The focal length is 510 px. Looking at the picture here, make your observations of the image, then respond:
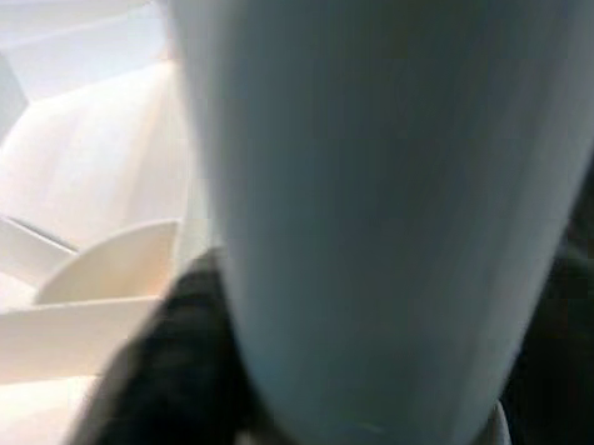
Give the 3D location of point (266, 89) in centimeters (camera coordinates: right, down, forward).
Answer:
(-0.4, -1.6, 6.1)

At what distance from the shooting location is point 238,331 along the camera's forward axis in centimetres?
6.5

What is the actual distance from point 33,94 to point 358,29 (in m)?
0.290

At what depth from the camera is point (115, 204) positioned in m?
0.224

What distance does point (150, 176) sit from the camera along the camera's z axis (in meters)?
0.239

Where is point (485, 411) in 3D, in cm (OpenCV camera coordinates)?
(2.3, 2.3, 6.1)

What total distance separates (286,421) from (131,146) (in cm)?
22.1

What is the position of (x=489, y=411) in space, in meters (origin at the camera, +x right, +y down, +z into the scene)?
(0.024, 0.023, 0.062)

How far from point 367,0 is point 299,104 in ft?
0.045

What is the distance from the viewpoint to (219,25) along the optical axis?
0.226ft

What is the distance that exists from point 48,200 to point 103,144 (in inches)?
1.75

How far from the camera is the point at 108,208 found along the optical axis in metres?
0.223

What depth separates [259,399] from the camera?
64 millimetres

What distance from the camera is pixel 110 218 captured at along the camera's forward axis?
0.714 feet

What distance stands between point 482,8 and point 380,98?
0.048 ft

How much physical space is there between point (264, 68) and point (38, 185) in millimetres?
211

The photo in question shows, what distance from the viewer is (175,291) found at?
72 millimetres

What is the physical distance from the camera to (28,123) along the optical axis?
10.91 inches
